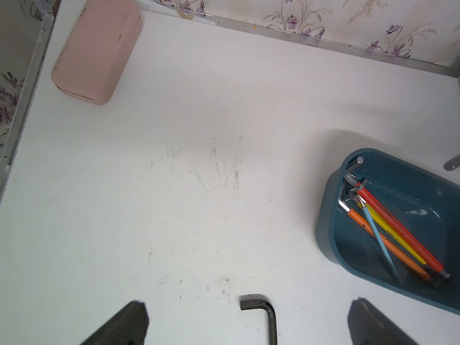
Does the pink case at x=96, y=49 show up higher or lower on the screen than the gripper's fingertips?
The pink case at x=96, y=49 is higher in the camera image.
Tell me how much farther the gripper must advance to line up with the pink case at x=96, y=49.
The pink case at x=96, y=49: 293 mm.
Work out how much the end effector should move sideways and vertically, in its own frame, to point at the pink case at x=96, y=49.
Go 217 mm left and 115 mm up.
